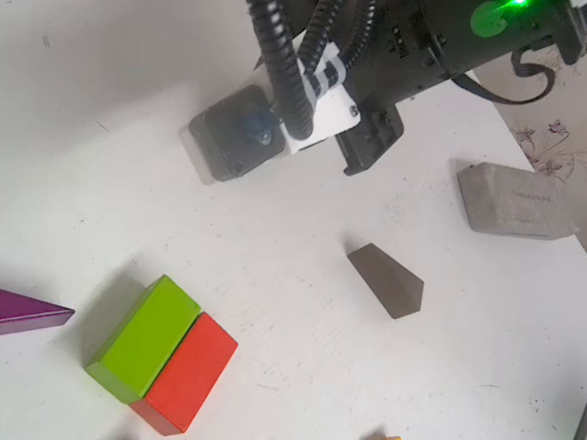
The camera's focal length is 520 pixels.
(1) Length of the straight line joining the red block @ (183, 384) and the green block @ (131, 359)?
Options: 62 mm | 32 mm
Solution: 32 mm
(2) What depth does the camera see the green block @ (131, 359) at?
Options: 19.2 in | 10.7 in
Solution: 10.7 in
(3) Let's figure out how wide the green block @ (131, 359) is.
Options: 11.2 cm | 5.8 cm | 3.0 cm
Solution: 3.0 cm
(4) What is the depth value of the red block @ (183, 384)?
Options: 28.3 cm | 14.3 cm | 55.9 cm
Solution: 28.3 cm
